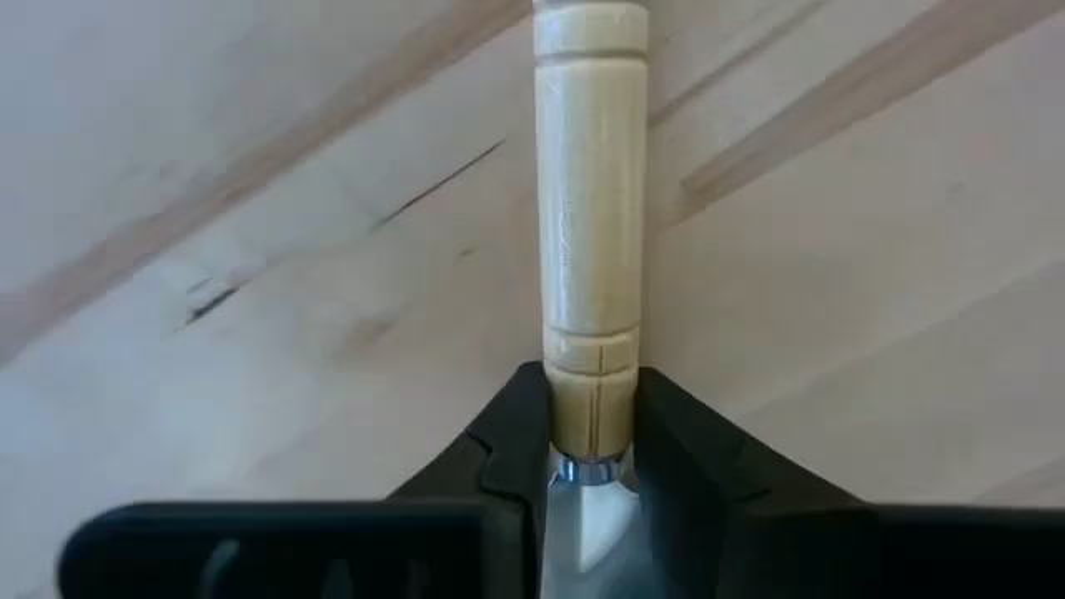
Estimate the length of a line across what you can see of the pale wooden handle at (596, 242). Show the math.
Real size ≈ 1.4 cm
Edge pixels: (539, 242), (641, 242)
Size in pixels = 641 - 539 = 102 px
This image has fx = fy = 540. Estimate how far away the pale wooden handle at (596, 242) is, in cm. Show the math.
Depth = focal length × real size / size in pixels = 540 × 1.4 / 102 = 7.4 cm
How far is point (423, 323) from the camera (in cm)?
8.2
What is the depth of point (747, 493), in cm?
6.0
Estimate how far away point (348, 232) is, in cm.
7.7
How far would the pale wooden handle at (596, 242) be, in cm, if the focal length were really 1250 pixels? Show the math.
Depth = focal length × real size / size in pixels = 1250 × 1.4 / 102 = 17.2 cm
